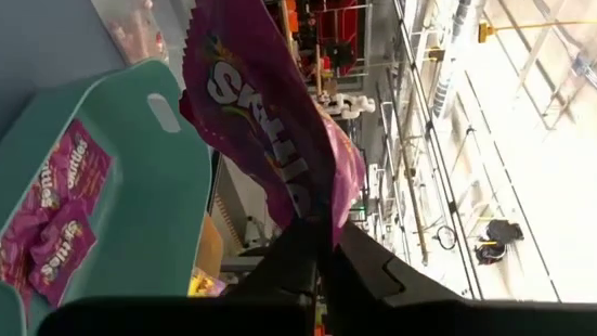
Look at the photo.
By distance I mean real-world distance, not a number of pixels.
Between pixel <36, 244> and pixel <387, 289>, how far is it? 34.4cm
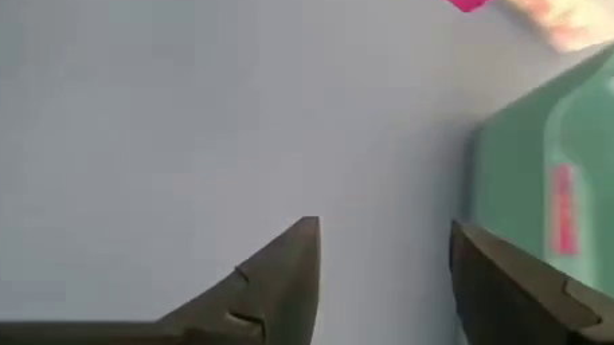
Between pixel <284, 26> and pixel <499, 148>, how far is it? 15.9cm
